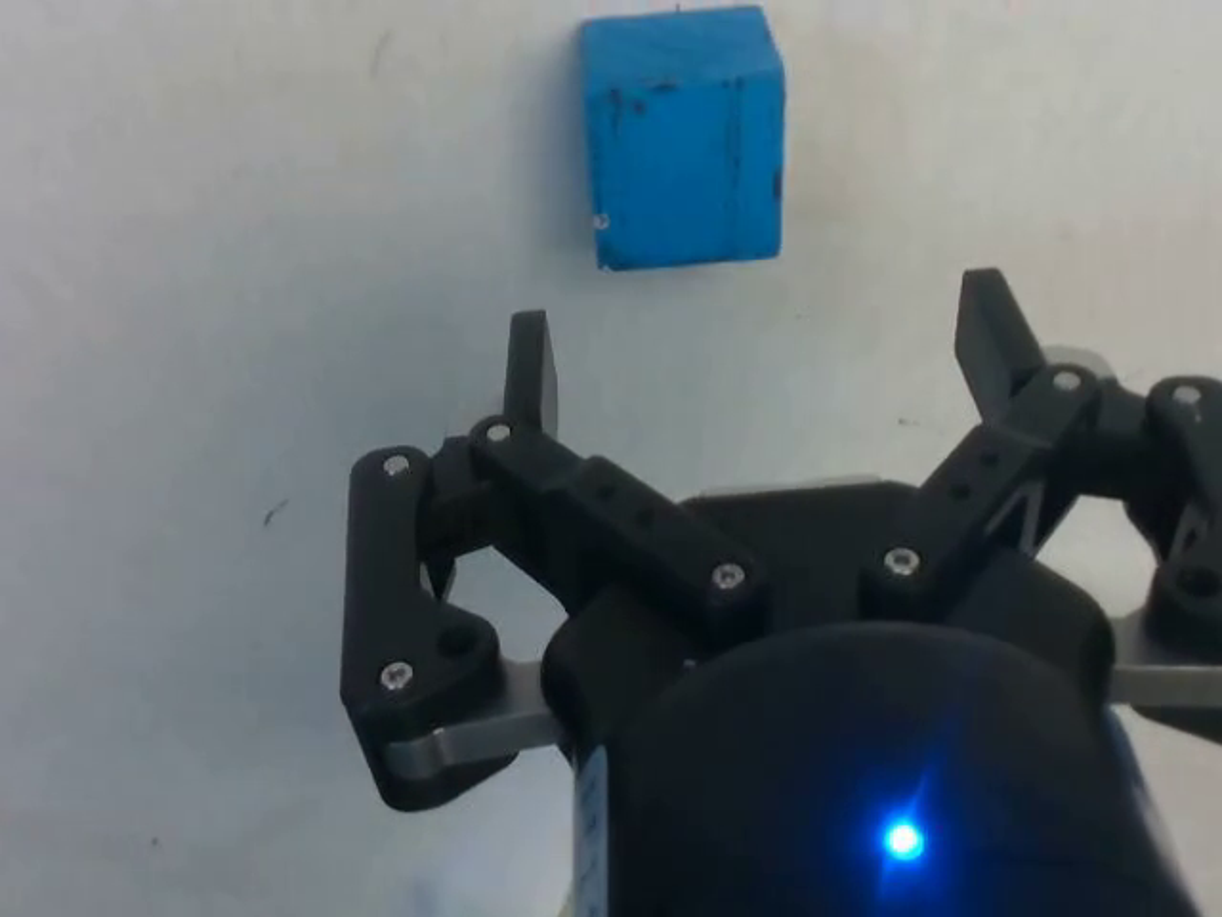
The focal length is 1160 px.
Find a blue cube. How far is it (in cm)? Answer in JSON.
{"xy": [684, 86], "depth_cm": 27.9}
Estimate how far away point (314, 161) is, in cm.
33.9
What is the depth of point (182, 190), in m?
0.343
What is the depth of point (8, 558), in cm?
42.8
